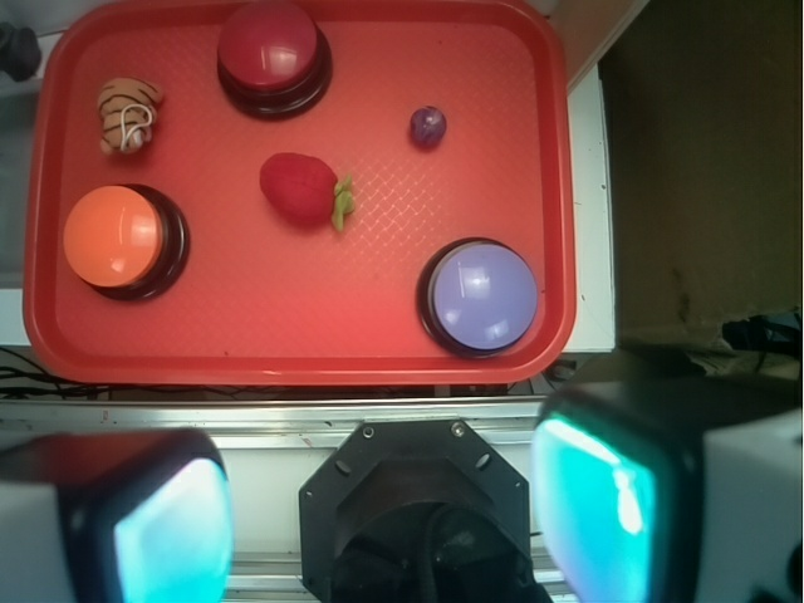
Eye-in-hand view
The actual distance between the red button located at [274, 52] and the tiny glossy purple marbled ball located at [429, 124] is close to 109 millimetres.
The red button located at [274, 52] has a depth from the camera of 255 millimetres.
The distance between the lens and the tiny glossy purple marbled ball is 275 millimetres.
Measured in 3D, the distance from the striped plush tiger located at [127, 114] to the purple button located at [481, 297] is 261 millimetres.
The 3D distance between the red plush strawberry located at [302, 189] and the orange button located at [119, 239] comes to 116 millimetres.
